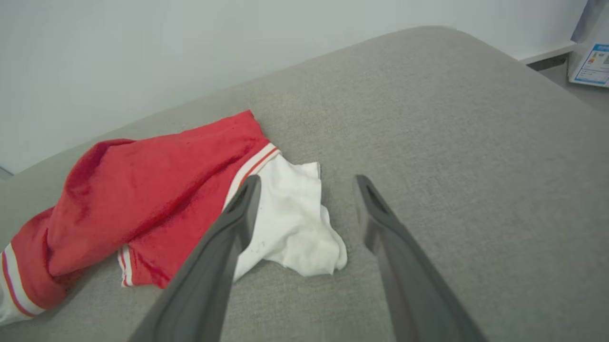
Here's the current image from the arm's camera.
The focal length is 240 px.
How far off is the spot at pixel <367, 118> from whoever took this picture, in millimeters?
267 mm
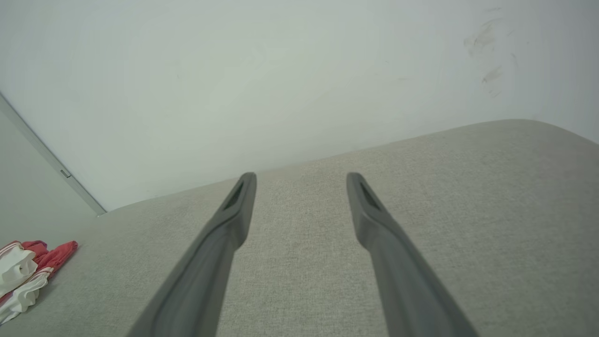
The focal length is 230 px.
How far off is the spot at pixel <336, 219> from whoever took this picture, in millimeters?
303 mm
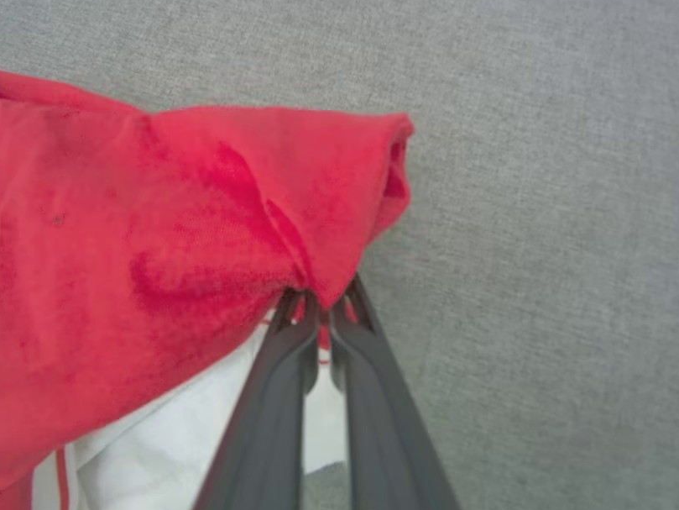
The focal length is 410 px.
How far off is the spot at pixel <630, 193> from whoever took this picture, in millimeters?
174 mm
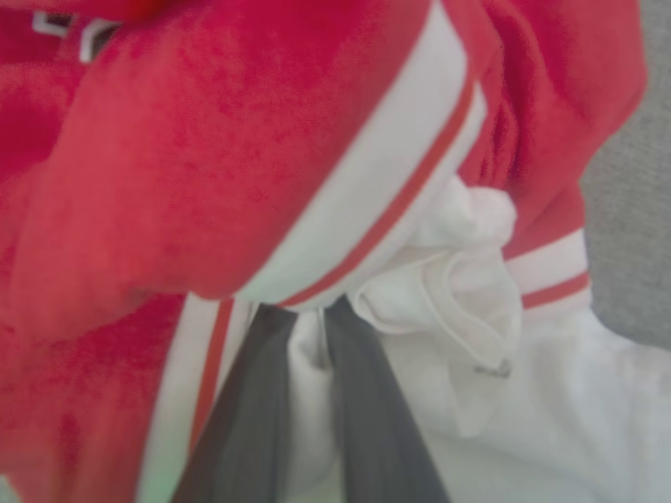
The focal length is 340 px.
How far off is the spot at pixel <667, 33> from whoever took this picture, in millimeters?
97 mm
